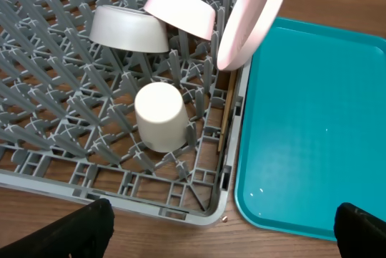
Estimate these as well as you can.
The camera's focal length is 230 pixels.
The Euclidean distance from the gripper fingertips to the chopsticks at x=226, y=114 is 28.6 cm.
